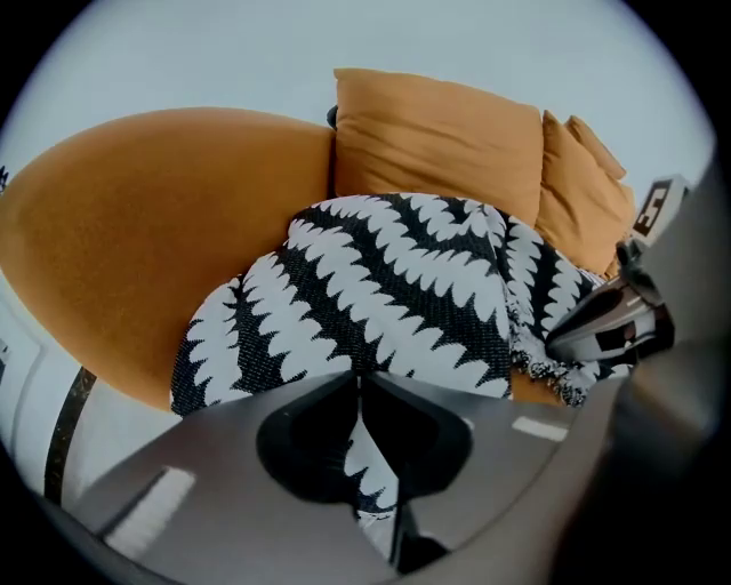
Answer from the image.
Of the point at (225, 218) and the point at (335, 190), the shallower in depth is the point at (225, 218).
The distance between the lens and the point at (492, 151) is 246 millimetres.
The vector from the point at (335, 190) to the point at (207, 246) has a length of 306 millimetres.
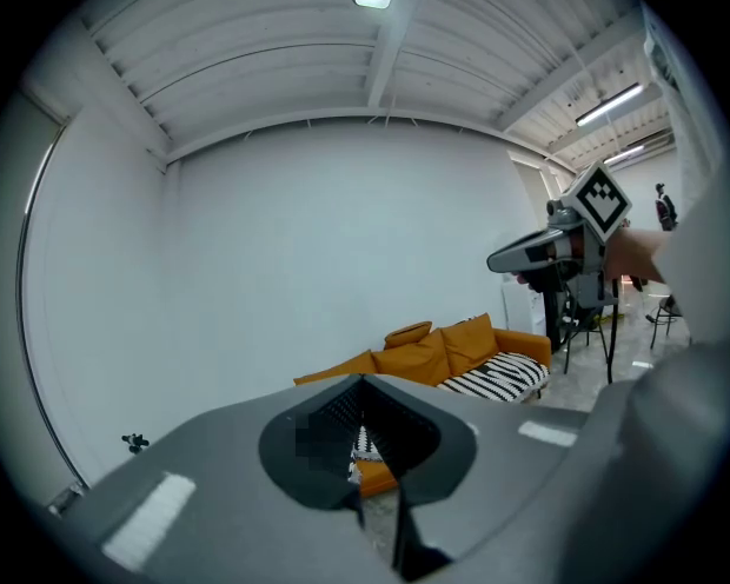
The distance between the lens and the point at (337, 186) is 1291 millimetres.
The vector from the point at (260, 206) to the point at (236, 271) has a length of 525 millimetres.
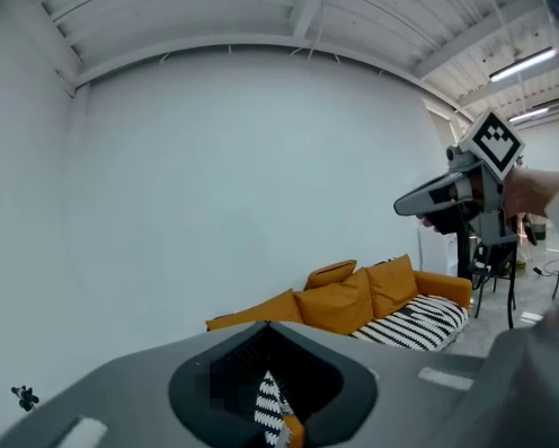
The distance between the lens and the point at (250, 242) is 1050 millimetres.
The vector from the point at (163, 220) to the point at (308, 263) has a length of 980 millimetres.
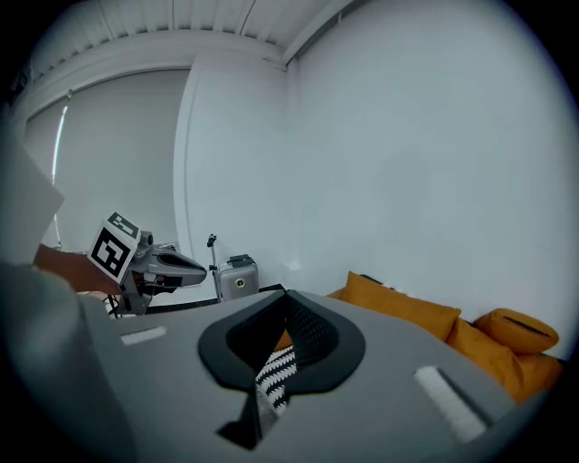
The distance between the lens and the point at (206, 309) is 65 millimetres.
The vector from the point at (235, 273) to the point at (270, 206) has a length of 702 millimetres.
